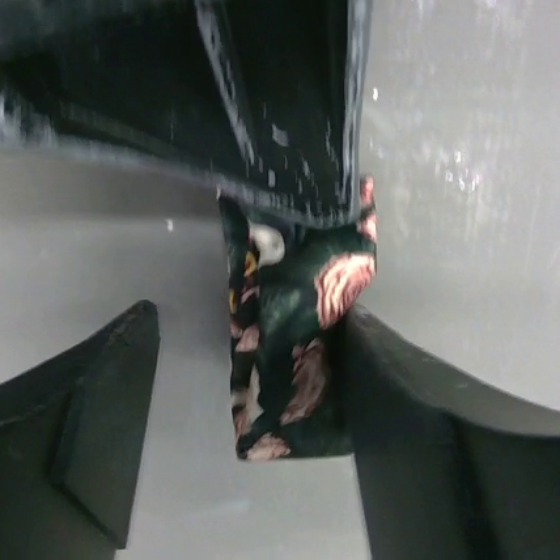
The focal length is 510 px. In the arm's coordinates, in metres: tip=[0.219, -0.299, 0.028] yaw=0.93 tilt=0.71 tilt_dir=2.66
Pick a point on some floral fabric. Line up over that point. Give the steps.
Floral fabric: at (297, 278)
Spot straight below the gripper: (245, 312)
Error right in the image: about 0.016 m
Error up in the image: about 0.016 m
Image right, in the arm's axes = (cos(yaw), sin(yaw)) = (cos(0.93), sin(0.93)) = (0.598, 0.802)
Image up, in the arm's axes = (-sin(yaw), cos(yaw)) = (-0.802, 0.598)
Move = error right * image right + error up * image up = 0.016 * (0.598, 0.802) + 0.016 * (-0.802, 0.598) = (-0.003, 0.022) m
New position = tip + move = (0.219, -0.299) + (-0.003, 0.022) = (0.216, -0.277) m
Distance to move = sqrt((-0.003)^2 + 0.022^2) = 0.022 m
Lined up before moving (within 0.02 m)? 0.022 >= 0.02, so no
